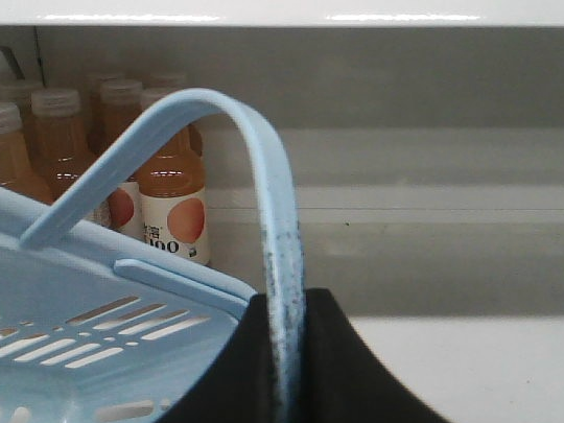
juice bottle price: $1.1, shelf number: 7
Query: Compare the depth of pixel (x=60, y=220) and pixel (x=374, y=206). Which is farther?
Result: Pixel (x=374, y=206), I'd say.
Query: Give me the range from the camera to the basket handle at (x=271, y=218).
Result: The basket handle at (x=271, y=218) sits about 104 millimeters away.
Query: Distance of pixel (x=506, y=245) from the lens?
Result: 630 millimeters or so.
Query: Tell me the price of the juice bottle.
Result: $1.1
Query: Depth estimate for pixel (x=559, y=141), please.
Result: 625 millimeters.
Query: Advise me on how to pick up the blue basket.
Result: Lift it by its curved handle.
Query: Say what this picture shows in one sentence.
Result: A light blue plastic basket with a curved handle stands in front of a pale shelf holding a group of orange-brown bottles.
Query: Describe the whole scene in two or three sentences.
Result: A light blue basket with slotted sides and a raised, curved handle fills the left and middle of the foreground. Behind it on the left, several orange-brown bottles with pale caps stand together on a shelf, while the rest of the shelf to the right looks empty. A dark, blurry shape is visible behind the handle at the bottom of the view.
